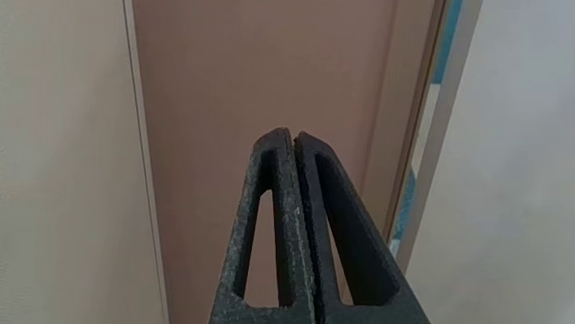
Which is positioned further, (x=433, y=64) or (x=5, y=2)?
(x=433, y=64)

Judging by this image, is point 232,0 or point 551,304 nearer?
point 232,0

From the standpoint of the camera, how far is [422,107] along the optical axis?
56.6 centimetres

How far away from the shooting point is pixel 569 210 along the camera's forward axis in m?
0.61

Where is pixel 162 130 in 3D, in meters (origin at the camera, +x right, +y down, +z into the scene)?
(-0.156, -0.039, 0.649)

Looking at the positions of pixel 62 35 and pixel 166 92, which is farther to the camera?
pixel 166 92

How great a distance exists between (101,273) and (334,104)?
1.049 ft

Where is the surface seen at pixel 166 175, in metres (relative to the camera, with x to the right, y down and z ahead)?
(-0.161, 0.018, 0.690)

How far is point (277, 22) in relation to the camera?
568 mm

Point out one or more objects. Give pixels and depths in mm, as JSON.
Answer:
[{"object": "pinkish panel", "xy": [277, 15], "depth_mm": 564}]

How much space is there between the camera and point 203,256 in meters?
0.78

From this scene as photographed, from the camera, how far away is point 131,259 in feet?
1.86

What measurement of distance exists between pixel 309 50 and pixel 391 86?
0.318 ft

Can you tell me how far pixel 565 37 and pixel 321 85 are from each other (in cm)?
24.1

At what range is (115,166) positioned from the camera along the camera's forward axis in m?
0.50

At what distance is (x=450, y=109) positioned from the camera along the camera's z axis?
0.54 metres

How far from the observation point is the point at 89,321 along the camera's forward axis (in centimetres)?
43.5

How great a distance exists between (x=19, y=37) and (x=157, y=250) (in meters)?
0.46
